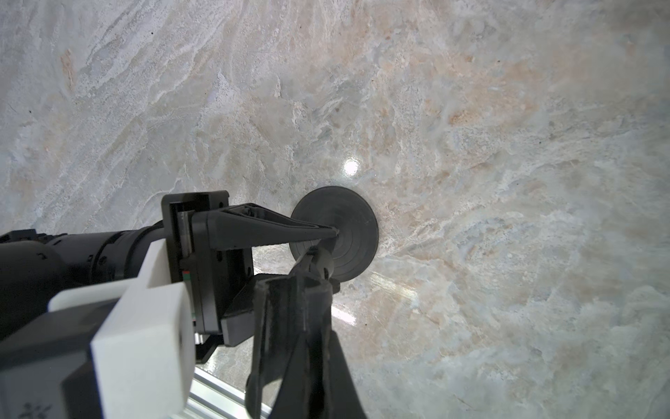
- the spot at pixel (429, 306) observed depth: 29.5 cm
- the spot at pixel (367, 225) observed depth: 29.1 cm
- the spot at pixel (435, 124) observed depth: 27.9 cm
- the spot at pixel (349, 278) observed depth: 29.8 cm
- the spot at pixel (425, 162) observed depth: 28.4 cm
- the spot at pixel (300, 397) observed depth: 6.1 cm
